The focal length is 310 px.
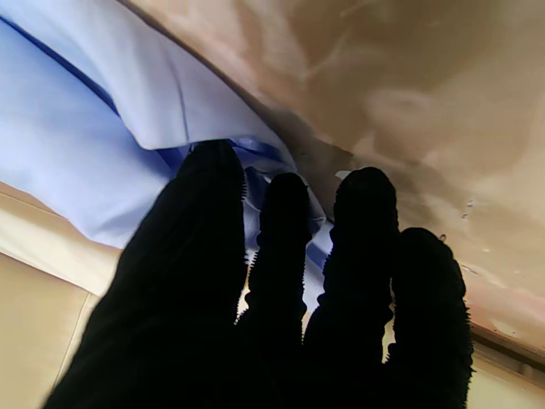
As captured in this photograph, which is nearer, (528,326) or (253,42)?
(253,42)

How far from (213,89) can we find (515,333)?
21.2 centimetres

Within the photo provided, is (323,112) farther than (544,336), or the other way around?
(544,336)

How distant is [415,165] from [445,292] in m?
0.042

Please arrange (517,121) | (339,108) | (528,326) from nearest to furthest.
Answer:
(517,121) → (339,108) → (528,326)

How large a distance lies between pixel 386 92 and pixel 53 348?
0.494m

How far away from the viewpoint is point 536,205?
0.100 meters

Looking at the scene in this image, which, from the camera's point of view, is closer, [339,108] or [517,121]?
[517,121]

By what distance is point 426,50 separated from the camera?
0.075 m

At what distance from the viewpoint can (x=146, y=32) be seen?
0.104 m

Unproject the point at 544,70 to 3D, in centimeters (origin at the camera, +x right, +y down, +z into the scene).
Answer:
(5.5, -2.7, 6.8)

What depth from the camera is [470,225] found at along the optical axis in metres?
0.122

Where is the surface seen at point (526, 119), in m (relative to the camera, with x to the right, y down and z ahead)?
(0.060, -0.020, 0.079)

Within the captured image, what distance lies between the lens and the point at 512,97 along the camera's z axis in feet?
0.248

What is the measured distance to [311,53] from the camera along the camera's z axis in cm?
8.8

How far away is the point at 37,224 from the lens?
44.2 cm

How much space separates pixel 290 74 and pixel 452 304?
8.8cm

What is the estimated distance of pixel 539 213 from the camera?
102 millimetres

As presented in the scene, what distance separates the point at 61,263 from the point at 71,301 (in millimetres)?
60

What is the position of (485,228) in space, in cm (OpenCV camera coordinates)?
(7.7, 0.9, 12.0)

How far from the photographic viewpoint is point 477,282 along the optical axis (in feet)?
0.517

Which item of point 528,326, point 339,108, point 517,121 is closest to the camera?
point 517,121

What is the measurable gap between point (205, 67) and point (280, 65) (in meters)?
0.031
